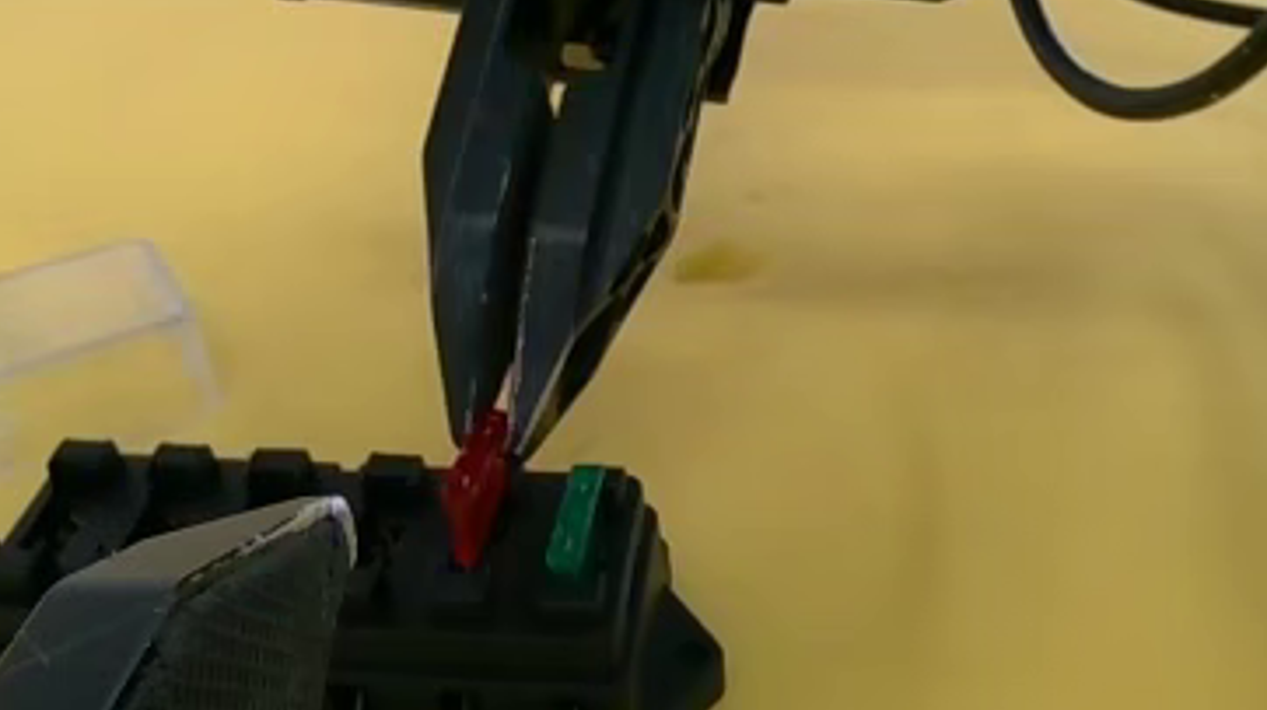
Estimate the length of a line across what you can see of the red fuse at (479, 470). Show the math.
Real size ≈ 2.2 cm
Opposite edges: (451, 561), (499, 407)
Apparent size = √((499 − 451)² + (561 − 407)²) = 161 px
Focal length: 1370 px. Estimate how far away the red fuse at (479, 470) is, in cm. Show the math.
Depth = focal length × real size / apparent size = 1370 × 2.2 / 161 = 18.7 cm
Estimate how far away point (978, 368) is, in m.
0.26
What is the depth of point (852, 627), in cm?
20.5
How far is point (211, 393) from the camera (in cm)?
24.8
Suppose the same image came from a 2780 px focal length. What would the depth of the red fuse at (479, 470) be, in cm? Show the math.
Depth = focal length × real size / apparent size = 2780 × 2.2 / 161 = 38.0 cm
